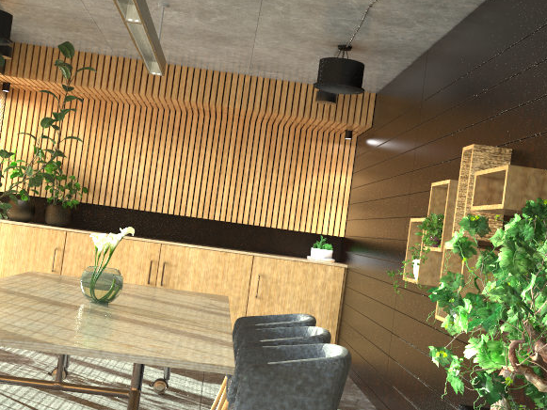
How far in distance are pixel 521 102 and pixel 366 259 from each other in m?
4.76

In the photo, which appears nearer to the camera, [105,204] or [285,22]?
[285,22]

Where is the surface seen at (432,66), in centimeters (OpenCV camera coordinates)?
(146, -127, 768)

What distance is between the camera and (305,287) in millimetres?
11024

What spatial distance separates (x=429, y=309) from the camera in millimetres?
6615

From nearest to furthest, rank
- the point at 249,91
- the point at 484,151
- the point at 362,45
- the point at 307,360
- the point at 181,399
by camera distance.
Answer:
the point at 307,360 → the point at 484,151 → the point at 181,399 → the point at 362,45 → the point at 249,91

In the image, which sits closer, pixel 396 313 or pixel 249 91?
pixel 396 313

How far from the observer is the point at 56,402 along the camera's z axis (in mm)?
6632

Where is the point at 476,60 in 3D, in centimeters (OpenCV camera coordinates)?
(152, -108, 625)

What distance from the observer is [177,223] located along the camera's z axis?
38.5 ft

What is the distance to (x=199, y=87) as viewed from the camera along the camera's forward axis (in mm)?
10474

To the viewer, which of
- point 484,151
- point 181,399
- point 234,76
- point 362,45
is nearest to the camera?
point 484,151

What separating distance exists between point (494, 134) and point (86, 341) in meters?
3.07

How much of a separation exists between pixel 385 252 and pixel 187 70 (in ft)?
12.3

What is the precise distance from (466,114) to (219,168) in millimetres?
5715

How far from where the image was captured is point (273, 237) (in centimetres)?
1183

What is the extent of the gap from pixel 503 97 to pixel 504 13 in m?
0.65

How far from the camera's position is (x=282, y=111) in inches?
415

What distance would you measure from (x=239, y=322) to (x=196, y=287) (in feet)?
13.2

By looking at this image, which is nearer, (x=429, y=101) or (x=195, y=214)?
(x=429, y=101)

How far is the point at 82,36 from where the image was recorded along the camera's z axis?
9475 millimetres

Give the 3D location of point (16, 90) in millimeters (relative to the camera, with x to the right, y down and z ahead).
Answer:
(-3526, -1569, 11453)

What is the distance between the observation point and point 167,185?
455 inches
